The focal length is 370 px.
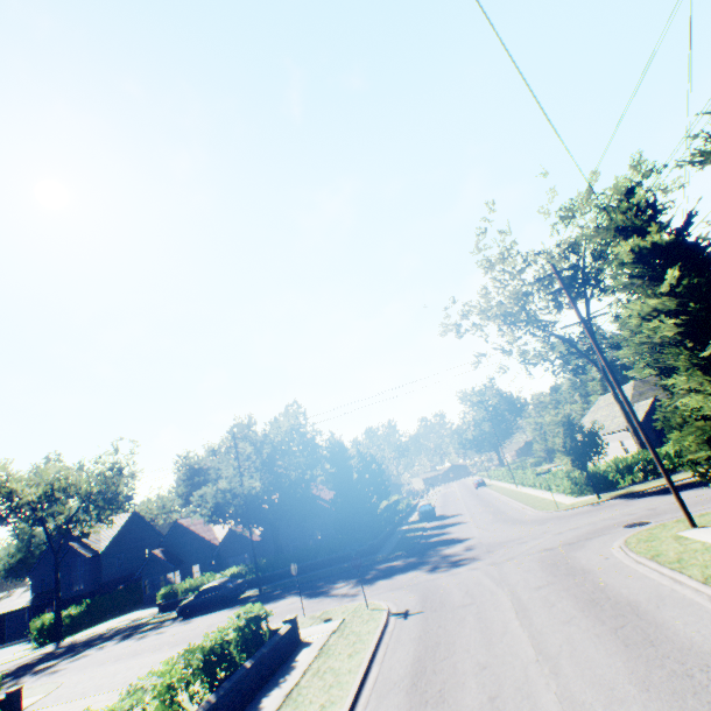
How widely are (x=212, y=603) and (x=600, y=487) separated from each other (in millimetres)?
28667

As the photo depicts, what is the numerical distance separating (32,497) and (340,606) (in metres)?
36.8

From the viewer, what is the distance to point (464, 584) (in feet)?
49.1

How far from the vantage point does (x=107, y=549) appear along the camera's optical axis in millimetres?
45528

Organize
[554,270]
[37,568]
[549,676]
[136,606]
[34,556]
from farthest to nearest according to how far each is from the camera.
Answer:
[34,556]
[37,568]
[136,606]
[554,270]
[549,676]

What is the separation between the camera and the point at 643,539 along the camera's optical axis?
542 inches

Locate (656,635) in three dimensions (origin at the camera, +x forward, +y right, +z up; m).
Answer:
(7.83, 6.43, -6.01)

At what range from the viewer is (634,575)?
1118 centimetres

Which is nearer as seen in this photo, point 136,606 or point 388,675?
point 388,675

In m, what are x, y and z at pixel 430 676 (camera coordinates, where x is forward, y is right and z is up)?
(8.85, 1.82, -7.80)

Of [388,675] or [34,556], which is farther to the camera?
[34,556]

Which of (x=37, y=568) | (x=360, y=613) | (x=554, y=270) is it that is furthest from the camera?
(x=37, y=568)

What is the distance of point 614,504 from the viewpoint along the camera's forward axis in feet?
70.8

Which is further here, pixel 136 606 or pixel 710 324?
pixel 136 606

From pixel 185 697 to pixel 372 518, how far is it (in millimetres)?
20255

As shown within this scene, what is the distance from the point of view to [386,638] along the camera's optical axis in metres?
12.0

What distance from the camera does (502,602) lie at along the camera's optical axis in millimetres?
12065

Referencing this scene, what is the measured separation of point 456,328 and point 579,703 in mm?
30907

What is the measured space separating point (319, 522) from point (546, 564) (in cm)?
2831

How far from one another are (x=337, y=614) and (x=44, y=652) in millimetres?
30222

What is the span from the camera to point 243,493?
29243mm

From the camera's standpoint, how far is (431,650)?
10148mm

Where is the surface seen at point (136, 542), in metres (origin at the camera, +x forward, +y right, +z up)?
(49.84, -29.55, -25.46)
